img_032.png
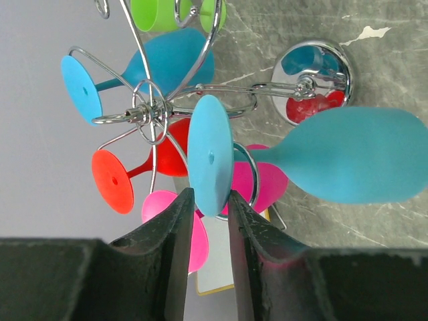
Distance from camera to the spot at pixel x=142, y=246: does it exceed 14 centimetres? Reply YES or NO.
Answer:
NO
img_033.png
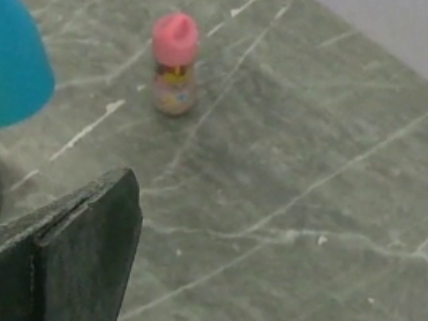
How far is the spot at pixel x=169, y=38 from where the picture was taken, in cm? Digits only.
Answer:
59.8
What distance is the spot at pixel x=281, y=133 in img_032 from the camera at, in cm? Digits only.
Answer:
50.8
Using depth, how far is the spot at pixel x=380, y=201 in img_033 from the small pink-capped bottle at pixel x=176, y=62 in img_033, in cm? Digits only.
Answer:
25.8
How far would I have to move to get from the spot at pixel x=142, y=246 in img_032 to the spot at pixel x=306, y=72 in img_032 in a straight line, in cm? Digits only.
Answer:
42.1
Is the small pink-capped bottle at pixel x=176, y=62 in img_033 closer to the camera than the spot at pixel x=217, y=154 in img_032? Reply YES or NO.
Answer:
NO
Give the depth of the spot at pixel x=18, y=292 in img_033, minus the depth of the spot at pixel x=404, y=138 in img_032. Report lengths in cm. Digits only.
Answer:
-4.7
